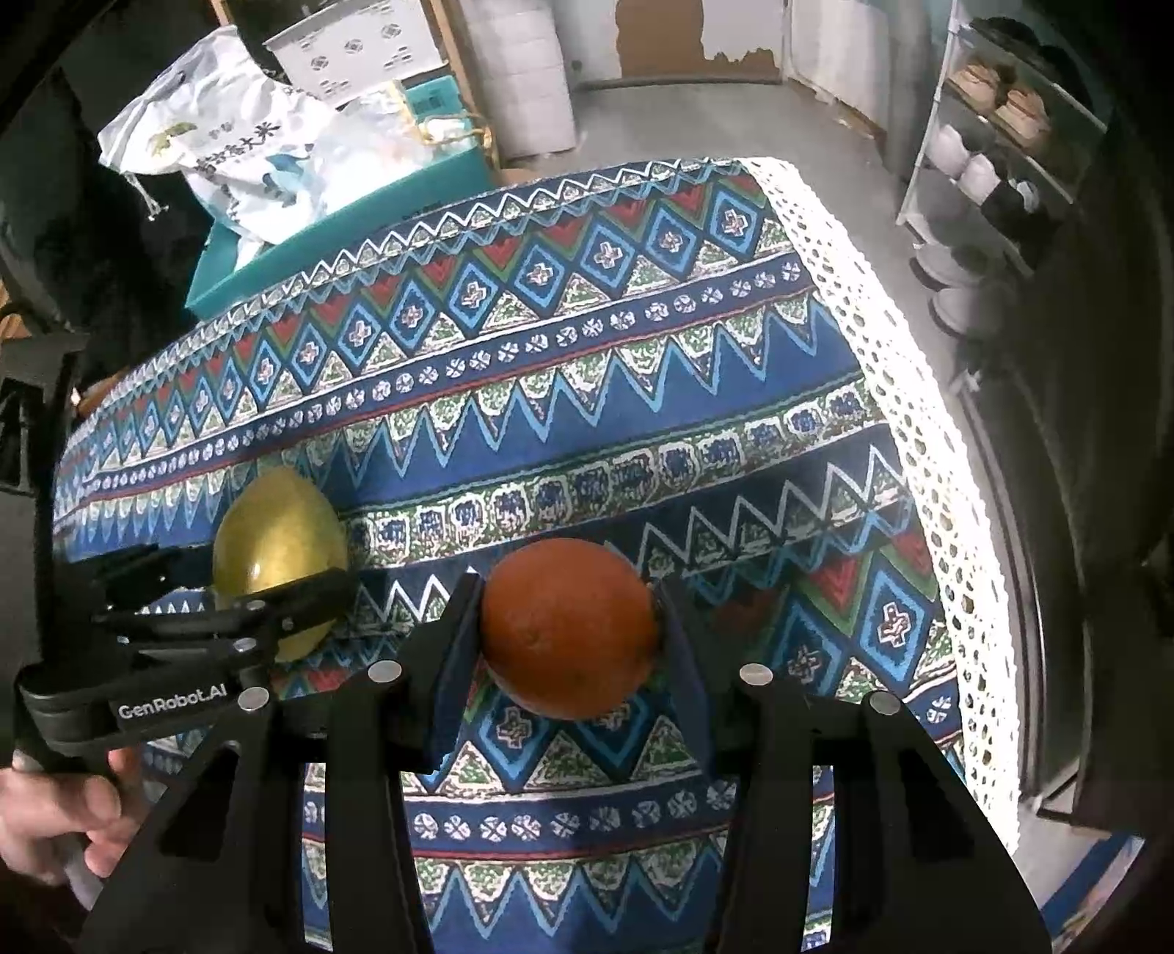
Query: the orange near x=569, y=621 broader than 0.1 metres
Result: no
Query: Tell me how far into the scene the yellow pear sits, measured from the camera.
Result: Along the camera's viewing axis, the yellow pear is 0.144 metres out.
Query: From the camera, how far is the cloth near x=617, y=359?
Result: From the lens, the cloth near x=617, y=359 is about 0.198 metres away.
